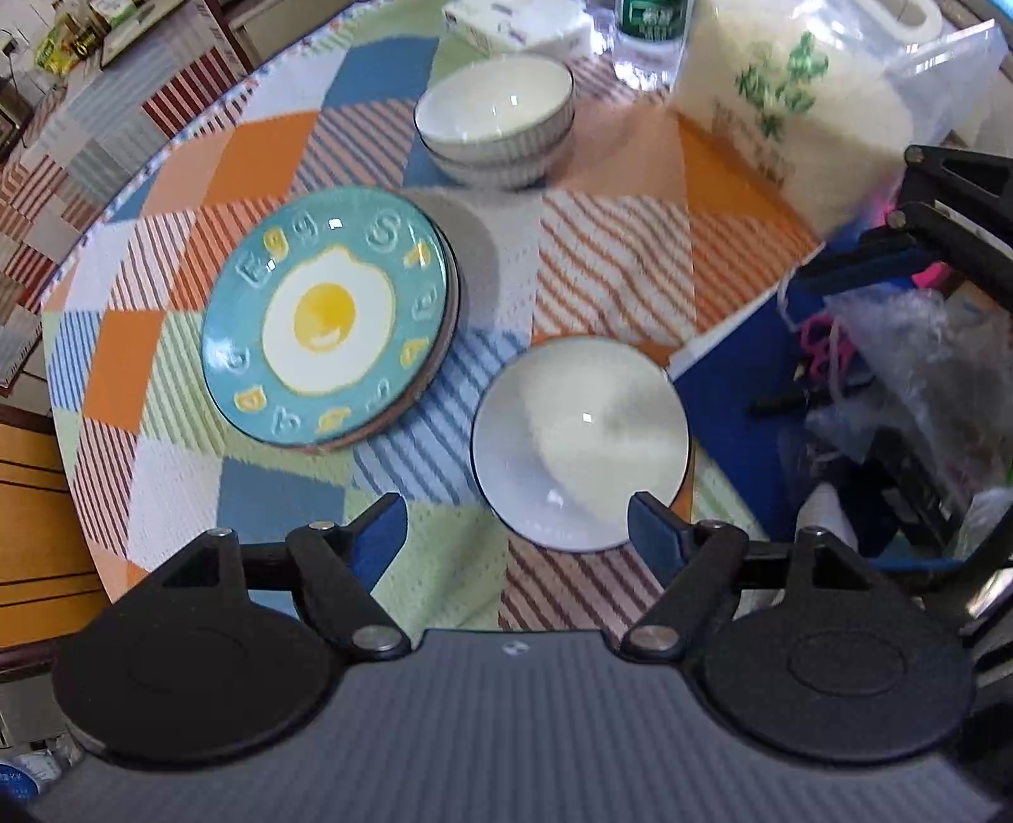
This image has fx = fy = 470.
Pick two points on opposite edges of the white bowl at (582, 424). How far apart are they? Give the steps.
True size ≈ 12.0 cm
Edges: (496, 514), (662, 369)
Size in pixels = √((662 - 496)² + (514 - 369)²) = 220 px
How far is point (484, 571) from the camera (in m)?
0.288
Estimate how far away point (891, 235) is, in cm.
10.9
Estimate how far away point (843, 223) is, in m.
0.289
